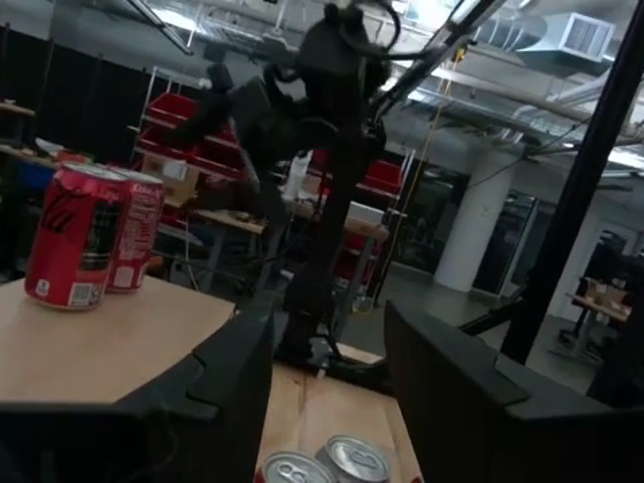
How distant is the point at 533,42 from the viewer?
9.975 ft

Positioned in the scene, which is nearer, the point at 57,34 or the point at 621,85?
the point at 621,85

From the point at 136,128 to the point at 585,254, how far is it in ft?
15.271

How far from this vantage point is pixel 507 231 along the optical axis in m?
4.954

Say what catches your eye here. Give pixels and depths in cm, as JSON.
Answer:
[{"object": "shelf", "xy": [8, 341], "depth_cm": 30.0}]

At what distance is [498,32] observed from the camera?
3101mm

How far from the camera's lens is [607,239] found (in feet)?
15.750

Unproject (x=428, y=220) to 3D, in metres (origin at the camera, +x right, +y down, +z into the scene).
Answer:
(1.171, -0.230, 4.914)

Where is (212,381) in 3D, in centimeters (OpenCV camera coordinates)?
(-1.6, 2.1, 6.3)

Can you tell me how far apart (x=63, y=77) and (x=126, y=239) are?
3.708 meters

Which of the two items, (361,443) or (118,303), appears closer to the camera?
(361,443)

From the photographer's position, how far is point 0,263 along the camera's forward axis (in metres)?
2.505

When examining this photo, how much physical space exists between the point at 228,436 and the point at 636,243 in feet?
18.906

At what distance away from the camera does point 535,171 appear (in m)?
4.900

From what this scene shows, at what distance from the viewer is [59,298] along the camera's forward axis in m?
0.361

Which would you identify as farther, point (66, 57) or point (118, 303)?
point (66, 57)

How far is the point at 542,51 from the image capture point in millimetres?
3051

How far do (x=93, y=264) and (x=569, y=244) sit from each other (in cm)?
66.5
